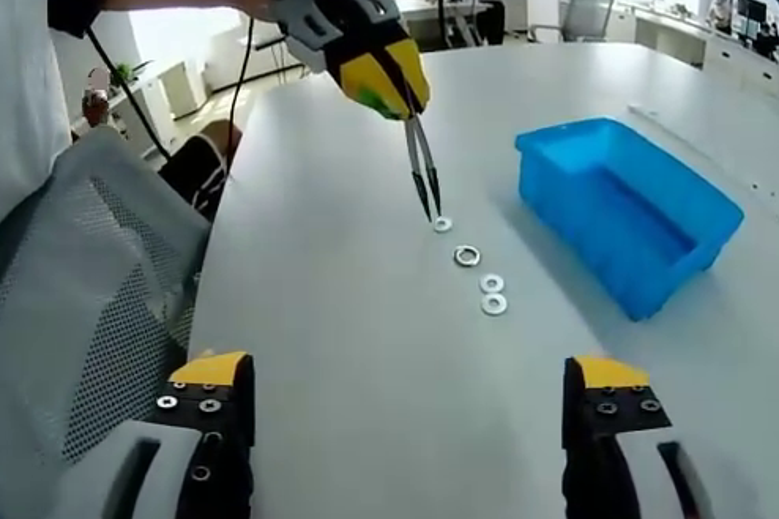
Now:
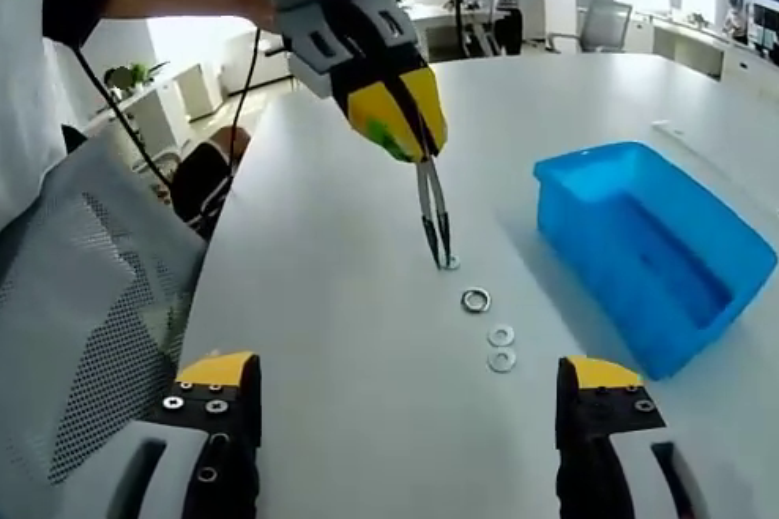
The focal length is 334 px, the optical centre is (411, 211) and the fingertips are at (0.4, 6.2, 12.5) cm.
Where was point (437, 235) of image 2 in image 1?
[427, 189]
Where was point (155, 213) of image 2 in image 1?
[160, 195]
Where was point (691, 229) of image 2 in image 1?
[663, 195]
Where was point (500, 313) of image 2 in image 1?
[490, 266]
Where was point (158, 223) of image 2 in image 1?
[163, 204]
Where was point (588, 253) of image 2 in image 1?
[567, 213]
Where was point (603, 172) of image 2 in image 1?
[580, 146]
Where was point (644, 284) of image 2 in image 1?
[619, 239]
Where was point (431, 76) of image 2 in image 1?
[413, 46]
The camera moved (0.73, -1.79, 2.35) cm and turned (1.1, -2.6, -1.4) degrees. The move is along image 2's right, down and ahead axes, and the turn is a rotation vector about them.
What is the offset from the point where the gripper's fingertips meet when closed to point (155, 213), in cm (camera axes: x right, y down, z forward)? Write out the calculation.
Same point in image 1: (160, 195)
Lens distortion: too large to triangulate
Depth by eye ≈ 23.5 cm
Right of the camera ≈ -23.0 cm
Down from the camera ≈ 0.2 cm
From the fingertips = (right, down, depth) - fingertips = (-23.0, 0.2, 23.5) - (0.4, 6.2, 12.5) = (-23.4, -6.0, 11.0) cm
Would closing now pinch that exact spot? no
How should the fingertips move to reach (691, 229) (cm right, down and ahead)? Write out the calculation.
Same point in image 1: (663, 195)
Lens distortion: too large to triangulate
Depth by eye ≈ 19.3 cm
Right of the camera ≈ 21.9 cm
Down from the camera ≈ 1.4 cm
From the fingertips = (right, down, depth) - fingertips = (21.9, 1.4, 19.3) - (0.4, 6.2, 12.5) = (21.5, -4.8, 6.8) cm
Would closing now pinch that exact spot? no
